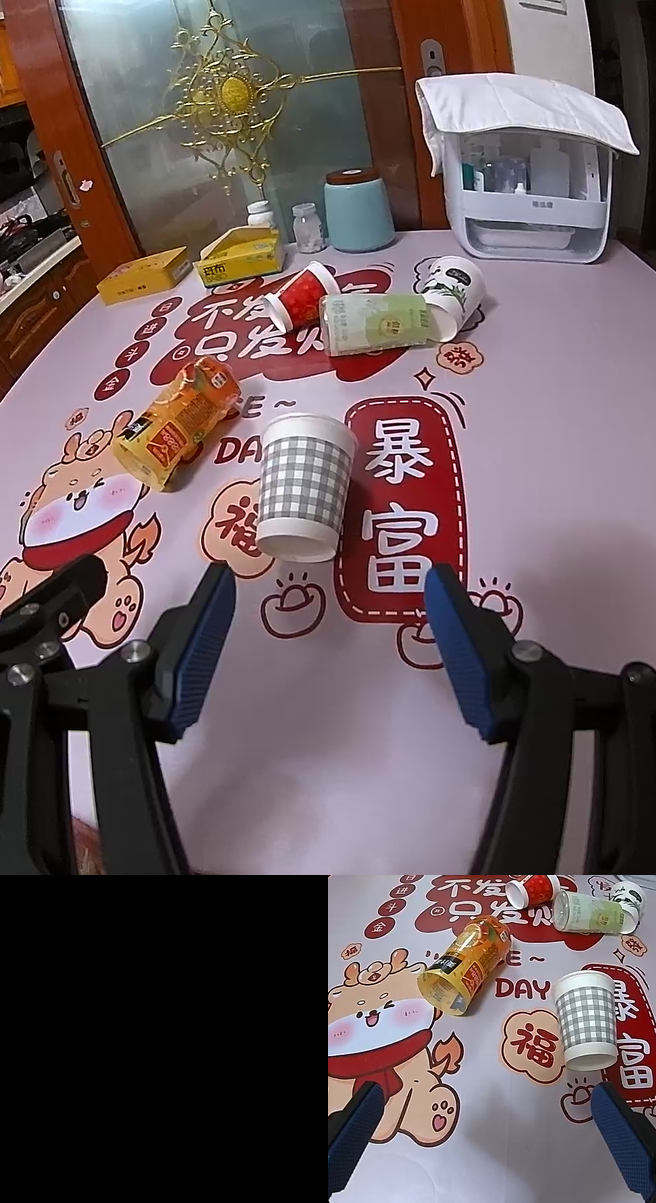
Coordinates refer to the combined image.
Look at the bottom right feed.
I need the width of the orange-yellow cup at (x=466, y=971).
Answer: 0.054 m
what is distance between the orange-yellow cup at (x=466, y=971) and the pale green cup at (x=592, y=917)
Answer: 0.223 m
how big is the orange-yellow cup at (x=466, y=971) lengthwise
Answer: 0.132 m
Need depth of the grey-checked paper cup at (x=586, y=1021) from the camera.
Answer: 0.235 m
